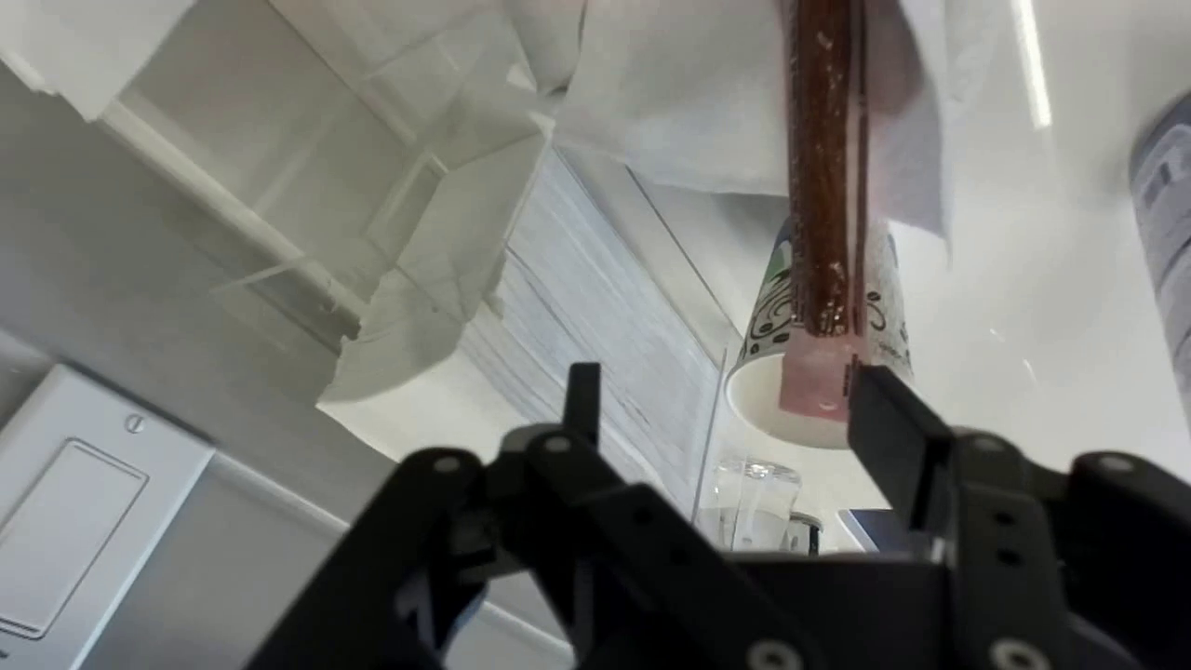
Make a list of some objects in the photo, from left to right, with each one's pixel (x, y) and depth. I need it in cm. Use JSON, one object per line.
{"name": "white light switch", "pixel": [55, 534], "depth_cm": 25.9}
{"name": "white paper napkin", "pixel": [86, 52], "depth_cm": 22.1}
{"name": "patterned paper cup", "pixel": [754, 384], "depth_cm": 31.9}

